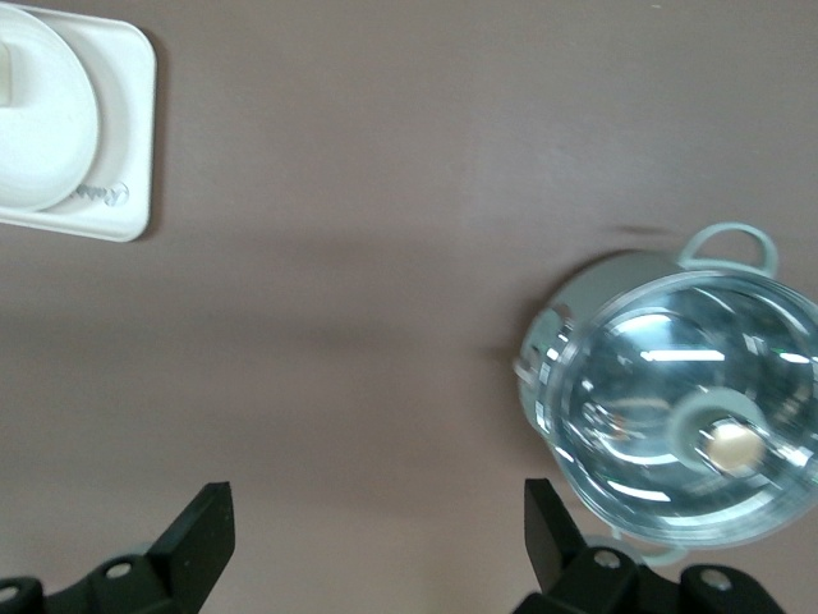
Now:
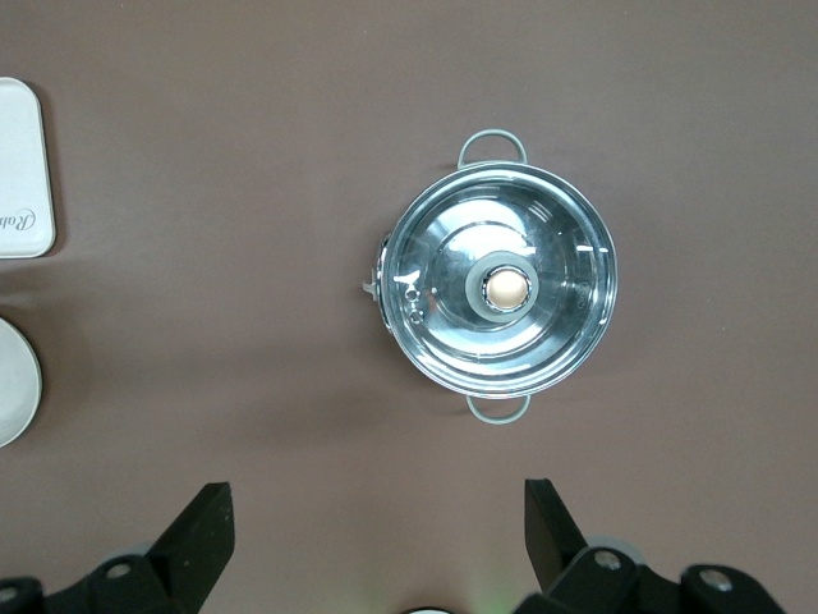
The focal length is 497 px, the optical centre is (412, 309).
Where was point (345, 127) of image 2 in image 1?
[520, 157]
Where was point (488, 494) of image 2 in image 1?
hidden
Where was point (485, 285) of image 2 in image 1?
[706, 433]
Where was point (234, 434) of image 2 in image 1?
[312, 475]
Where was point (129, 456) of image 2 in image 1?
[191, 474]
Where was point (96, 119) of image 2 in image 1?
[219, 89]
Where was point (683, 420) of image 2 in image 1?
out of view
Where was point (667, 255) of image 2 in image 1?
out of view
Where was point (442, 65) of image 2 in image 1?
[659, 104]
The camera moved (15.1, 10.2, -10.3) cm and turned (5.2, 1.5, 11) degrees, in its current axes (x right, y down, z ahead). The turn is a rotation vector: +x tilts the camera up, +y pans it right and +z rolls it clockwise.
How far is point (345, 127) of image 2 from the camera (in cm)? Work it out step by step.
In image 1: (520, 157)
Lens distortion: small
With the camera's turn undone = (520, 157) rotated by (-5.2, -1.5, -11) degrees = (478, 190)
Parallax in x = 478 - 345 = 133 px
Pixels from centre = 478 - 412 = 66 px
Depth = (focal length * move right - pixels from centre * move ahead) / parallax = (497 * 15.1 - 66 * (-10.3)) / 133 = (7504.7 - (-679.8)) / 133 = 8184.5 / 133 = 61.5 cm
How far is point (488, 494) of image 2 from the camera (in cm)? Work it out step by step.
In image 1: hidden, so can't triangulate
Depth ~ 67.0 cm
